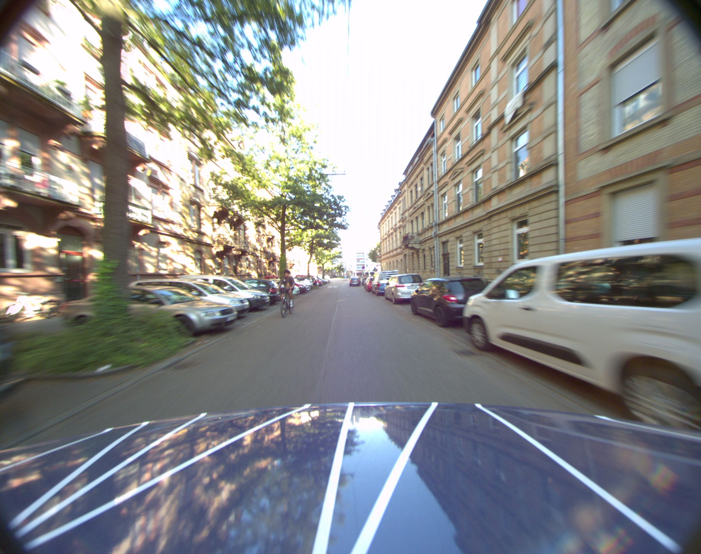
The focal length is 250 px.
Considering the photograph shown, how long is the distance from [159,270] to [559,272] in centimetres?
1983

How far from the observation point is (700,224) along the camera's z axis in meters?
5.52

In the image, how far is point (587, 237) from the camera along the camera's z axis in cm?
809

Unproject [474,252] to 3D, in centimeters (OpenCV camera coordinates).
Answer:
(759, -167, 1530)

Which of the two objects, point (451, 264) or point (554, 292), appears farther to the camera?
point (451, 264)

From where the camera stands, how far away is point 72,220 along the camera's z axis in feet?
32.9

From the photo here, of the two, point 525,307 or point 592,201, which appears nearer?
point 525,307

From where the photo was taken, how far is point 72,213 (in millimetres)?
9976

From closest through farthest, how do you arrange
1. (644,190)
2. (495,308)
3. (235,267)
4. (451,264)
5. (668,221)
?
(495,308) → (668,221) → (644,190) → (451,264) → (235,267)

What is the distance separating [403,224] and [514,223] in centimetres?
2079

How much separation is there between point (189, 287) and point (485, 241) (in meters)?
14.5

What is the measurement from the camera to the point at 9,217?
880 cm

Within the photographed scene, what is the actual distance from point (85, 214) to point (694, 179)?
20943 mm

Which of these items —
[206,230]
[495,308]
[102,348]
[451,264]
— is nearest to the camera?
[495,308]

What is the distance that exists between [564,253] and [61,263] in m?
20.0

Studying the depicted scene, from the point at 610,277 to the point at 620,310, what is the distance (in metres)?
0.38

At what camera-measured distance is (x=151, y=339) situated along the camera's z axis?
5.19 metres

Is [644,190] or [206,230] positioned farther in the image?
[206,230]

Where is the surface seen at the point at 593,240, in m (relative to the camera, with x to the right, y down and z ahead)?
(7.72, -1.24, 7.87)

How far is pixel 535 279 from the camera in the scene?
3556 mm

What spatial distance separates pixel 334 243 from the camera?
36.5 meters

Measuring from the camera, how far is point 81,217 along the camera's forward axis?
11074 millimetres

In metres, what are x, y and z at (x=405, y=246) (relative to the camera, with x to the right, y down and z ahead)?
(6.00, -3.69, 27.35)
